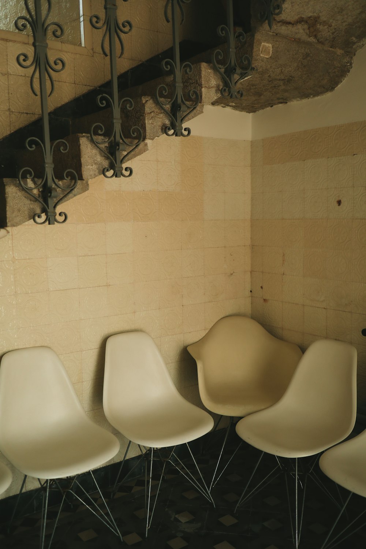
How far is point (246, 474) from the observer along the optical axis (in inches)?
130

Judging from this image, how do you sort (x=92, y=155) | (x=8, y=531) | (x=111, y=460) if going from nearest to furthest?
1. (x=92, y=155)
2. (x=8, y=531)
3. (x=111, y=460)

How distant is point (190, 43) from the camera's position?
3600mm

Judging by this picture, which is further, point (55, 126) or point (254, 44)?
point (55, 126)

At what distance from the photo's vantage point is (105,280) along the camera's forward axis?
3.16m

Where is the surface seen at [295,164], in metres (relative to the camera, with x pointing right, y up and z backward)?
(0.79, 0.78, -3.47)

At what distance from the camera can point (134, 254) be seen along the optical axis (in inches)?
129

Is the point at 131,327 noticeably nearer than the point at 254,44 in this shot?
No

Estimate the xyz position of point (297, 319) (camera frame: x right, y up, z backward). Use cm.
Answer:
(83, -33, -355)

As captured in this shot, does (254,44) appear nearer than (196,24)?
Yes

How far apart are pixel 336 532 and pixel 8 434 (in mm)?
1843

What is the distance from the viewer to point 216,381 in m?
3.45

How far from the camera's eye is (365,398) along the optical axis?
10.2 feet

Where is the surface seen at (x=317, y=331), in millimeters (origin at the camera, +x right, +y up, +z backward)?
(935, -393, -3412)

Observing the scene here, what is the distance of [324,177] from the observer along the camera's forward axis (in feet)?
10.8

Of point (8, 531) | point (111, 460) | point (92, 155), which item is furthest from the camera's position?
point (111, 460)

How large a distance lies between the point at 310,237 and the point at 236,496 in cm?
176

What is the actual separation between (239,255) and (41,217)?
1.79m

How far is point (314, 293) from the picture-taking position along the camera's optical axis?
3.41 meters

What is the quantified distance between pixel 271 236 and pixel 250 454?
1609mm

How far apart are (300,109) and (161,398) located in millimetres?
2163

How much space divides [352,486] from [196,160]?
2310mm

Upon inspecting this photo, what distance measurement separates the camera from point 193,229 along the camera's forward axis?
3557 millimetres
